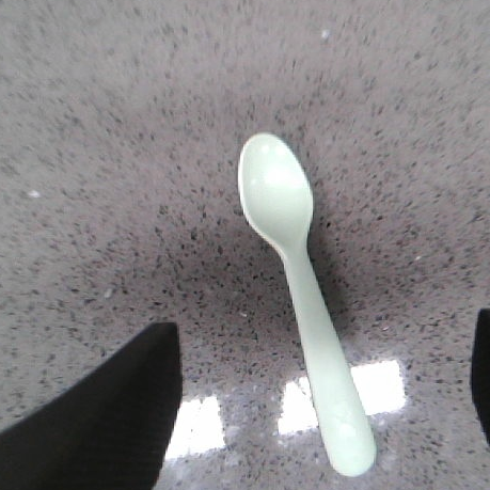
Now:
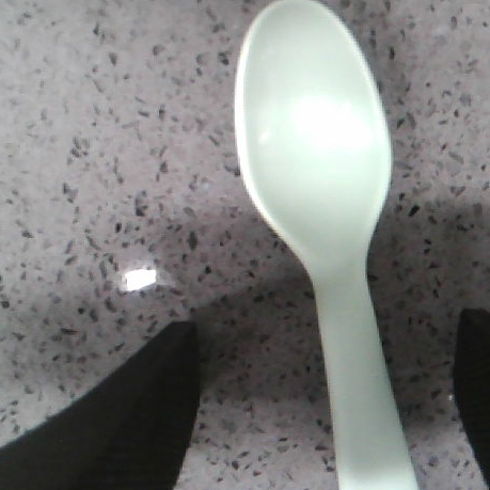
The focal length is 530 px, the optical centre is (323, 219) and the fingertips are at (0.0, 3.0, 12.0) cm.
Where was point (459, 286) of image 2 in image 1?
[356, 260]
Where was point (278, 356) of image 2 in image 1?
[268, 306]
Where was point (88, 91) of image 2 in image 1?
[167, 183]
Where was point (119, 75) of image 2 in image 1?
[181, 175]
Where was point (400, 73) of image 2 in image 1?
[313, 162]
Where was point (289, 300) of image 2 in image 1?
[271, 276]
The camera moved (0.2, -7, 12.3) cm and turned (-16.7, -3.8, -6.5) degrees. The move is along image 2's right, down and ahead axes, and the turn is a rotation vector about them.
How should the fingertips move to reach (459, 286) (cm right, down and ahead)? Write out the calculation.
Match in image 1: (356, 260)
Lens distortion: small
Without the rotation = (356, 260) rotated by (16.7, 3.8, 6.5) degrees = (397, 109)
Disparity in y = 109 - 286 = -177 px
Pixels from centre = 109 - 219 = -110 px
Depth = (focal length · move down - pixels from centre · move ahead) / disparity = (530 · (-7) - (-110) · 12.3) / (-177) = (-3710 - (-1353)) / (-177) = -2357 / (-177) = 13.3 cm
Right of the camera = (x - centre x) · depth / focal length = (459 - 323) · 13.3 / 530 = 3.4 cm
Down from the camera = (y - centre y) · depth / focal length = (286 - 219) · 13.3 / 530 = 1.7 cm
From the fingertips = (right, down, depth) - fingertips = (3.4, 1.7, 13.3) - (0.0, 3.0, 12.0) = (3.4, -1.3, 1.3) cm
Between the fingers? no
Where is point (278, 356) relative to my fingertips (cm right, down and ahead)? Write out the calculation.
Match in image 1: (268, 306)
Lens distortion: small
Without the rotation = (268, 306) rotated by (16.7, 3.8, 6.5) degrees = (303, 146)
Disparity in y = 146 - 356 = -210 px
Pixels from centre = 146 - 219 = -73 px
Depth = (focal length · move down - pixels from centre · move ahead) / disparity = (530 · (-7) - (-73) · 12.3) / (-210) = (-3710 - (-897.9)) / (-210) = -2812.1 / (-210) = 13.4 cm
Right of the camera = (x - centre x) · depth / focal length = (278 - 323) · 13.4 / 530 = -1.1 cm
Down from the camera = (y - centre y) · depth / focal length = (356 - 219) · 13.4 / 530 = 3.5 cm
From the fingertips = (right, down, depth) - fingertips = (-1.1, 3.5, 13.4) - (0.0, 3.0, 12.0) = (-1.1, 0.5, 1.4) cm
Between the fingers? maybe
